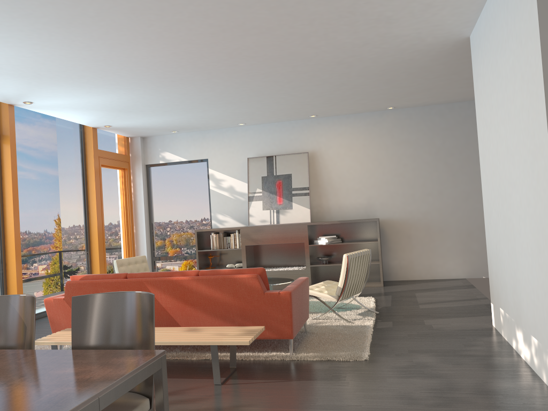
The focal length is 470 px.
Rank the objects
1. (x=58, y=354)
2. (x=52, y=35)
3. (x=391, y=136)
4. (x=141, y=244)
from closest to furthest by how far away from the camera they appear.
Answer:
(x=58, y=354) → (x=52, y=35) → (x=391, y=136) → (x=141, y=244)

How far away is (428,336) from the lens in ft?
15.8

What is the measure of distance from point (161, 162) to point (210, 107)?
2593 mm

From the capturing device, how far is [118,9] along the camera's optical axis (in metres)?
4.00

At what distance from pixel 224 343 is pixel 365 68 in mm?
4011

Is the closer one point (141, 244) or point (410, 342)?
point (410, 342)

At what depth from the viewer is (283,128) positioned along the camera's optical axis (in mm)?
9248

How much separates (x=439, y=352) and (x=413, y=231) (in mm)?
4576

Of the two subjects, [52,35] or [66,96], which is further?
[66,96]

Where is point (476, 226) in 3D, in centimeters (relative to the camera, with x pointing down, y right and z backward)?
(44, 358, -841)

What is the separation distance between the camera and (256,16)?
4.32m

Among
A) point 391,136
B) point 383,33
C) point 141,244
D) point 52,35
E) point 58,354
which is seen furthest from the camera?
point 141,244

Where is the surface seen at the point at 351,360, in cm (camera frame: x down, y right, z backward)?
(141, 69, -420)

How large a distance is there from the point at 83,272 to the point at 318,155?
4779mm

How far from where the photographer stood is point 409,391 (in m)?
3.41

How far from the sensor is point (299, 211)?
28.9 ft

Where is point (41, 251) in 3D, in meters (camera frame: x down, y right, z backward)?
(0.78, -3.63, -7.41)

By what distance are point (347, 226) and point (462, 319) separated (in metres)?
3.54

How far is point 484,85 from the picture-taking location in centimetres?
466

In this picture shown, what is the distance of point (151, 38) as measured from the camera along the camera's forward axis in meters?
4.67

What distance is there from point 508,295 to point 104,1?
432cm

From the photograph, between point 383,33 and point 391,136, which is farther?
point 391,136

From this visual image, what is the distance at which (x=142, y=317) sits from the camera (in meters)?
2.47
